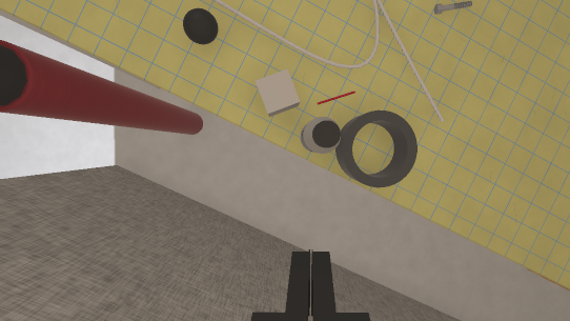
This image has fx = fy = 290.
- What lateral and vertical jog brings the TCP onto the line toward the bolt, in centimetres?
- Right: 19.0 cm, then up: 19.4 cm
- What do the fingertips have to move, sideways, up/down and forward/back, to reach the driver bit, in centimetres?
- Right: 3.6 cm, then up: 6.9 cm, then forward: 31.0 cm
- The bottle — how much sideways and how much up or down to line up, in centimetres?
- Right: 1.1 cm, then up: 3.3 cm
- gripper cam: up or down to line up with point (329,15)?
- Up
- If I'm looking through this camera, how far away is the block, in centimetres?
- 37.8 cm
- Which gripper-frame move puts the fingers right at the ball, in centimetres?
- Left: 13.8 cm, then up: 15.6 cm, then forward: 26.9 cm
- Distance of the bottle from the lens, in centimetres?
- 32.0 cm
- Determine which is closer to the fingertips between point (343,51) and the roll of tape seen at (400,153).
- The roll of tape
